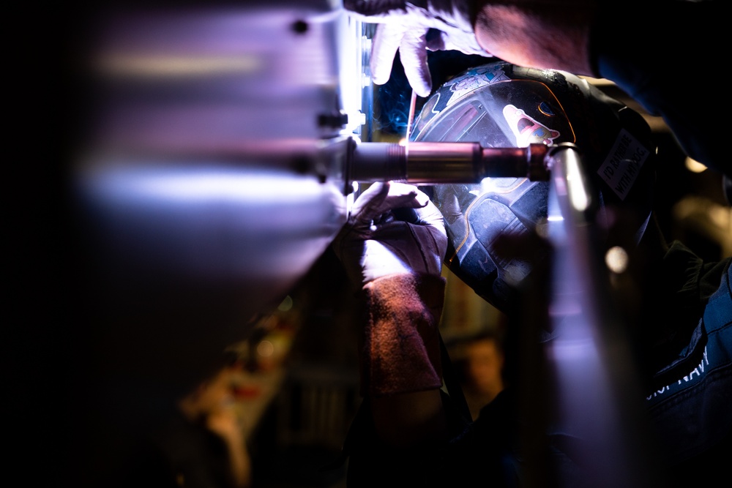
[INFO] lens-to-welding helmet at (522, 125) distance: 71 centimetres
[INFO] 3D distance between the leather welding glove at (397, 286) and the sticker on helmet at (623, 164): 32 centimetres
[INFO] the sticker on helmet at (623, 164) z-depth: 72 centimetres
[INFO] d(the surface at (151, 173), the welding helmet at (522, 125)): 52 centimetres
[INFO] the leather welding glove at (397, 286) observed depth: 66 centimetres
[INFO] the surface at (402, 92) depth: 81 centimetres
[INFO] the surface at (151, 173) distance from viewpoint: 29 centimetres
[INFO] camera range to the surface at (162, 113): 30 centimetres
